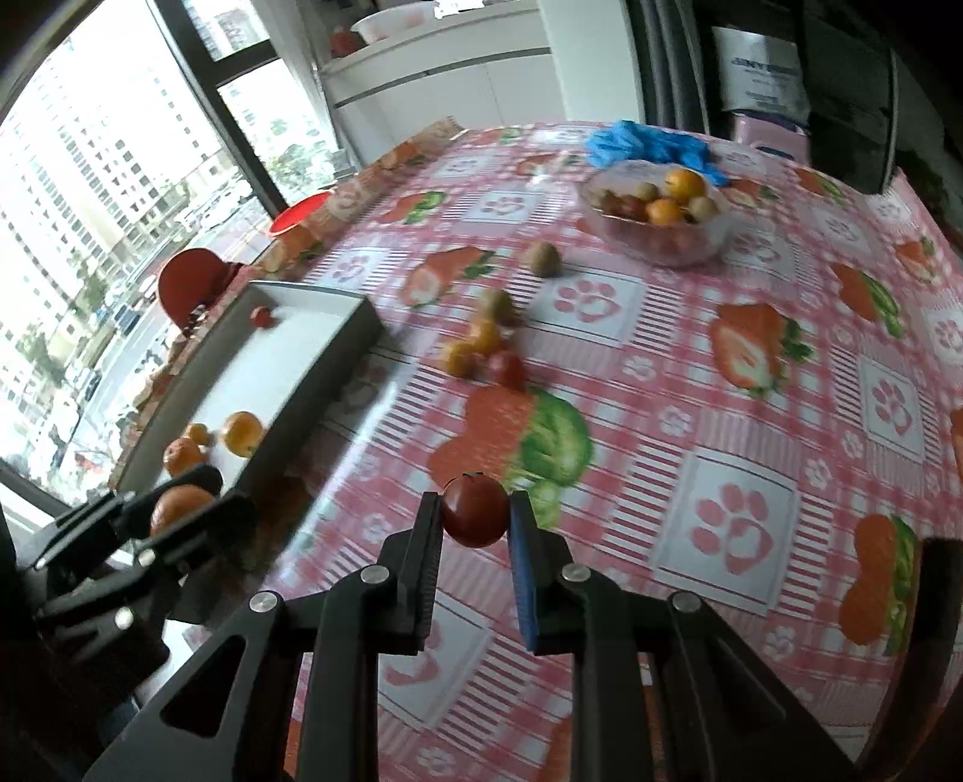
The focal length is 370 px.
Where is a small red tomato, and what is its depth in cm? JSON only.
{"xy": [473, 511], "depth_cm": 11.4}
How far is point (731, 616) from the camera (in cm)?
12.0
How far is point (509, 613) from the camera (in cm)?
15.6
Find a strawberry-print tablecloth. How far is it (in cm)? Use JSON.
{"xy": [752, 421], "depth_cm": 16.4}
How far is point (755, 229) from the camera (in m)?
0.236
